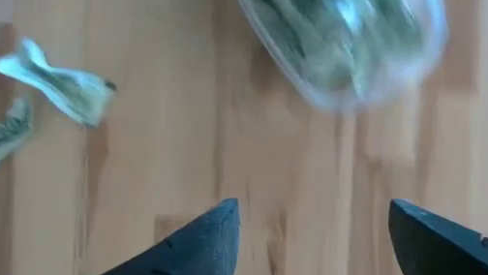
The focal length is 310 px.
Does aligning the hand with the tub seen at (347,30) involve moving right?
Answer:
Yes.
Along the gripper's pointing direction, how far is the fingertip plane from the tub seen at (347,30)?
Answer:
The remaining forward travel before the fingers are even with the tub seen at (347,30) is 80mm.
